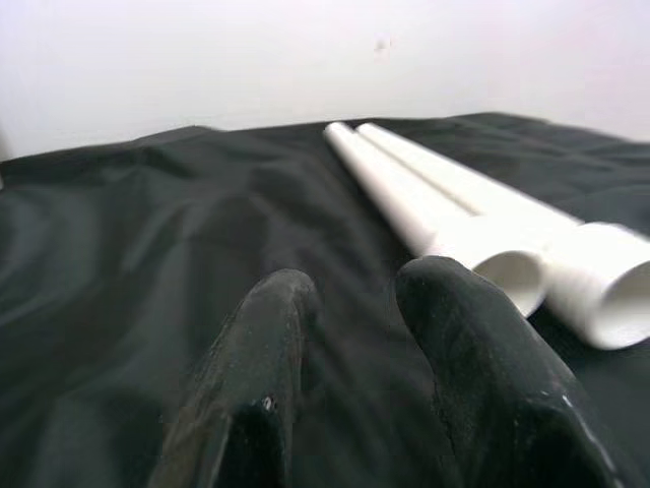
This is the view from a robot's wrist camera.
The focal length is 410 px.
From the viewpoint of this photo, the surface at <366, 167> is 334mm away.
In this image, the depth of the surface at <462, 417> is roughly 68mm.
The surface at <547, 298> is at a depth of 172mm.
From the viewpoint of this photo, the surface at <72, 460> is 142mm away.
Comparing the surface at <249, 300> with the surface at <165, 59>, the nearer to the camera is the surface at <249, 300>.
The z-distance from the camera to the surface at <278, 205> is 325mm.
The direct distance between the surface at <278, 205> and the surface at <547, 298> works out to 207mm.
